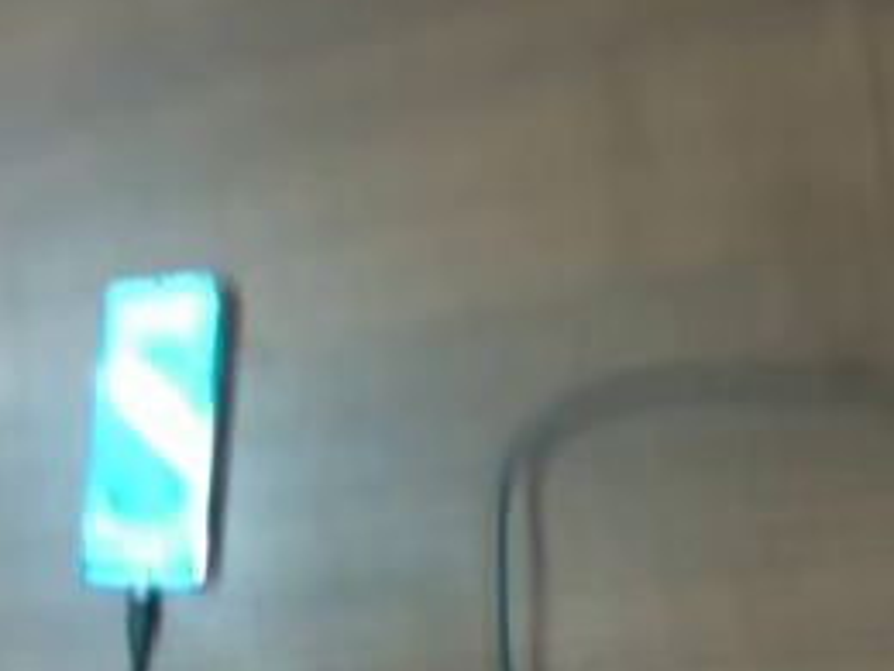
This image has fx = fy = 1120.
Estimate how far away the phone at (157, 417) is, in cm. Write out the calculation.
True size ≈ 15.3 cm
Edge pixels: (145, 591), (167, 275)
Size in pixels = √((167 − 145)² + (591 − 275)²) = 317 px
Depth = focal length × true size ÷ size in pixels = 1120 × 15.3 ÷ 317 = 54.1 cm
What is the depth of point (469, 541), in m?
0.476
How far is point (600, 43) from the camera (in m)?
0.509
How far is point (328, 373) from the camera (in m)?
0.518
